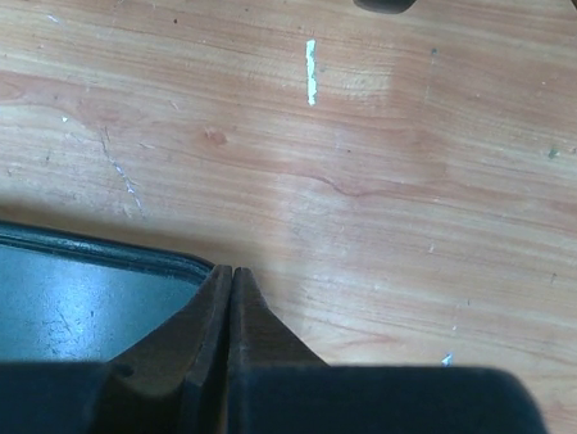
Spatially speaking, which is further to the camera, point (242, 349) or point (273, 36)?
point (273, 36)

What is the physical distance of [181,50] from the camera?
20.1 cm

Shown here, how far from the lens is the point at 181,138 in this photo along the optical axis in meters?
0.206

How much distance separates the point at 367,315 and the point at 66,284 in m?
0.132

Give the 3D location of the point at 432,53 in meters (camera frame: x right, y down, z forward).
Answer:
(0.059, -0.067, 0.208)

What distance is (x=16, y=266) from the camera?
20.7cm

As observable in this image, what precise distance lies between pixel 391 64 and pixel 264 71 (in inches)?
2.05

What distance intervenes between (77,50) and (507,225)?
19.5cm

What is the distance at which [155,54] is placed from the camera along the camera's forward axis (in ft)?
0.657

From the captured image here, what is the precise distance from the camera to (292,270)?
217 millimetres

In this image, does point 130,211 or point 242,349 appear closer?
point 242,349

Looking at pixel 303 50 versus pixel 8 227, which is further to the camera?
pixel 303 50

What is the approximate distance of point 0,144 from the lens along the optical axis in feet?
0.660

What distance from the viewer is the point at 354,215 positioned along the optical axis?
0.707 feet

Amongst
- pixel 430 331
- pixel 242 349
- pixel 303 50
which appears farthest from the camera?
pixel 430 331

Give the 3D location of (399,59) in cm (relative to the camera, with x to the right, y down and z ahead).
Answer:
(4.5, -6.4, 20.7)

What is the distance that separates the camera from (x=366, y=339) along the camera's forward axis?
0.224m

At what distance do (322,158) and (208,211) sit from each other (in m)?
0.053

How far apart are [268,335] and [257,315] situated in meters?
0.012

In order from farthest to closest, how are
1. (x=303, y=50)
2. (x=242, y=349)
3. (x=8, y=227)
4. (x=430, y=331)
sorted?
(x=430, y=331) → (x=303, y=50) → (x=8, y=227) → (x=242, y=349)

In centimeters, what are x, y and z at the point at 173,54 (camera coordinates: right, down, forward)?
(-4.7, -6.6, 20.1)

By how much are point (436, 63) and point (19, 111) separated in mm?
174

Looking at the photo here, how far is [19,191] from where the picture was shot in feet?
0.671
